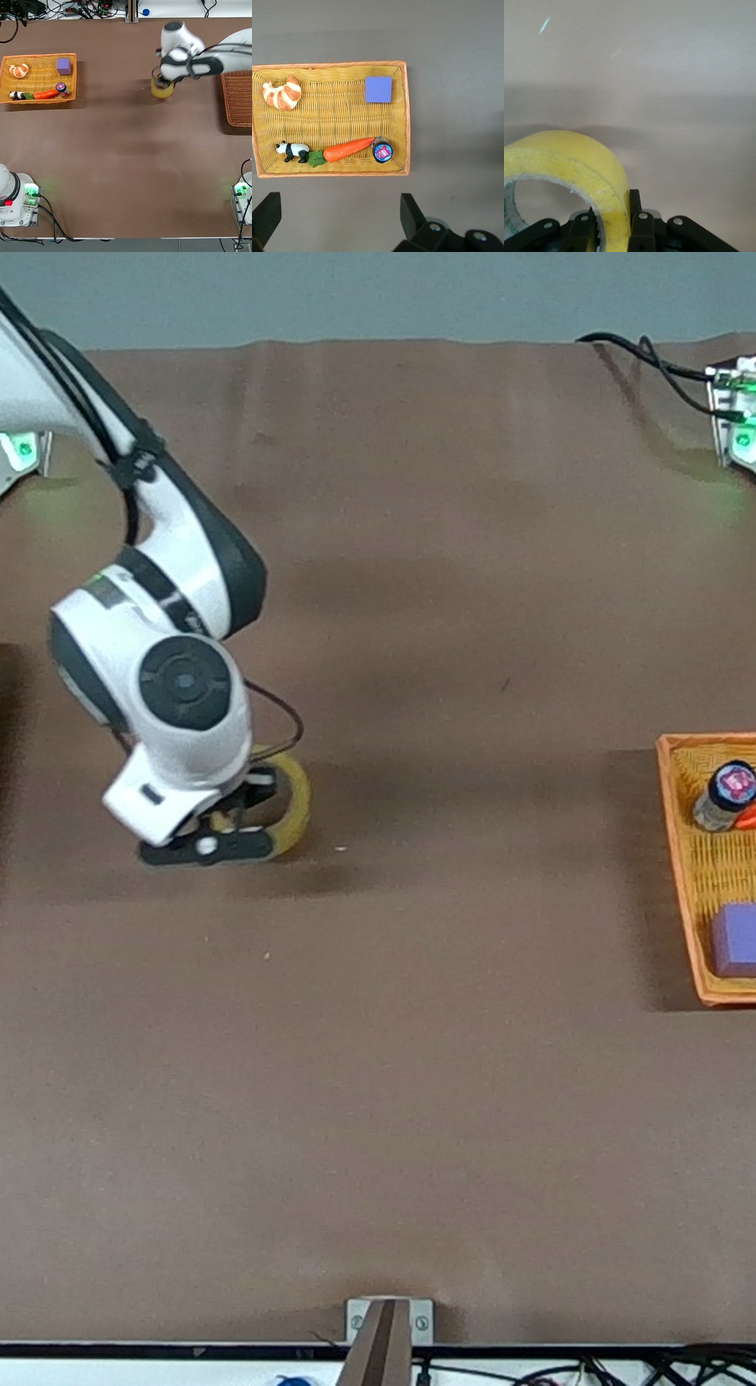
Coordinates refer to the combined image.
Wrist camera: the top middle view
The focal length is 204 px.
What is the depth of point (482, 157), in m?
0.572
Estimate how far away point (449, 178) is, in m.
0.581
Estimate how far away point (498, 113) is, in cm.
55.5
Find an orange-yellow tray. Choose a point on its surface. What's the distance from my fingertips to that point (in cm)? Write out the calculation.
Where the fingertips would meet: pixel (340, 205), depth ≈ 16.4 cm
Orange-yellow tray: pixel (407, 118), depth ≈ 49.3 cm
Forward = object depth - fingertip depth = 49.3 - 16.4 = 32.9 cm
Right of the fingertips ≈ 14.0 cm
Down from the fingertips ≈ -8.6 cm
Total distance = sqrt(forward^2 + right^2 + down^2) = sqrt(32.9^2 + 14.0^2 + (-8.6)^2) = 36.8 cm
